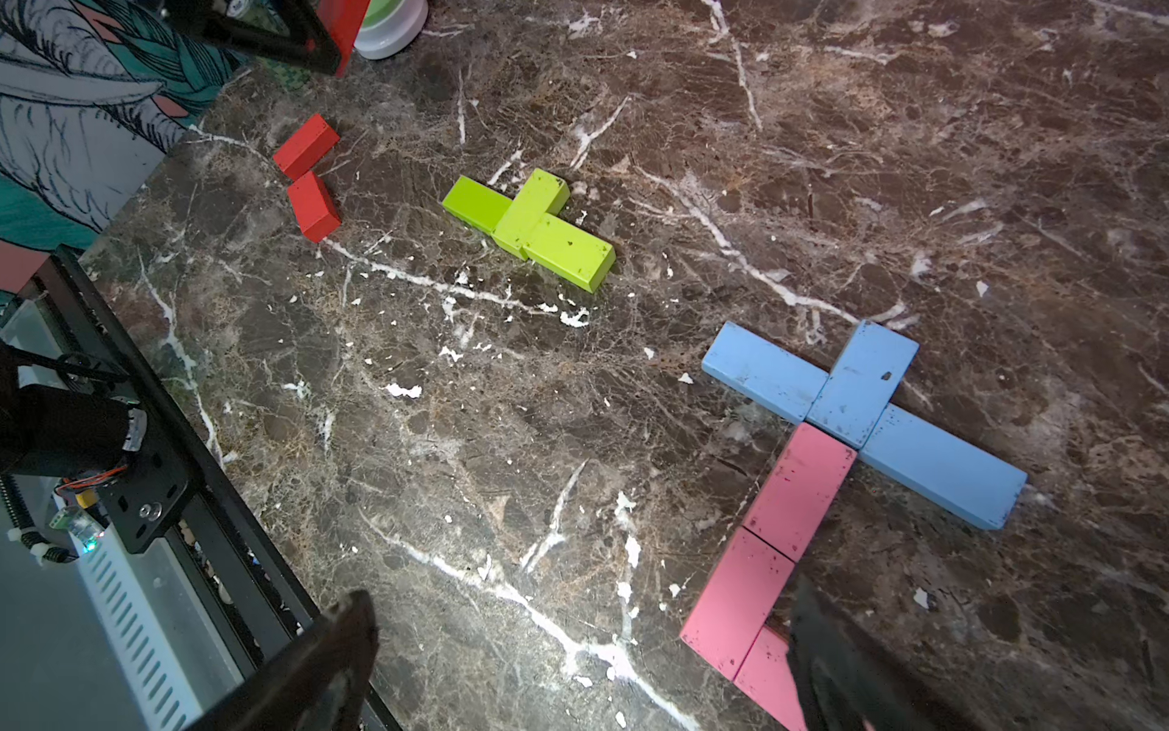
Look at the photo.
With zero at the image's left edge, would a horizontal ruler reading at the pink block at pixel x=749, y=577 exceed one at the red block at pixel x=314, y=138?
yes
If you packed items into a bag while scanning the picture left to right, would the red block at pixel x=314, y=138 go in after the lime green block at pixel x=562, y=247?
no
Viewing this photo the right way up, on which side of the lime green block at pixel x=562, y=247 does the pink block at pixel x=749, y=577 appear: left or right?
right
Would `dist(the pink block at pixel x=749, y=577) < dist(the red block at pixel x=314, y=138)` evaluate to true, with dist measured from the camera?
yes
